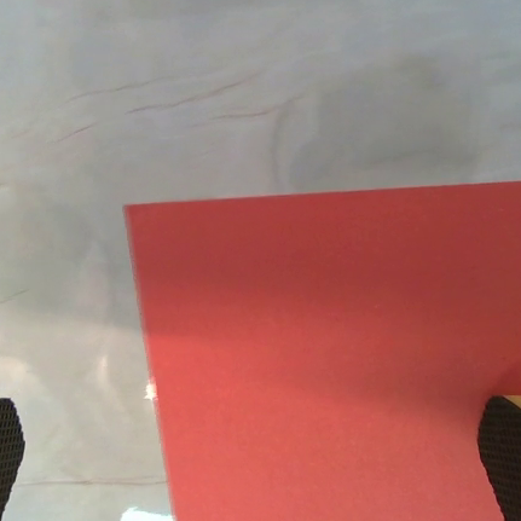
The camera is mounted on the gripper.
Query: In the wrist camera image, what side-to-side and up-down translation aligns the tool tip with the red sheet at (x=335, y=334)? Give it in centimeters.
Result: right by 1.8 centimeters, up by 1.2 centimeters
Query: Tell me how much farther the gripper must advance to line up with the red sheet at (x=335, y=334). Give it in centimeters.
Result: 1.2 centimeters
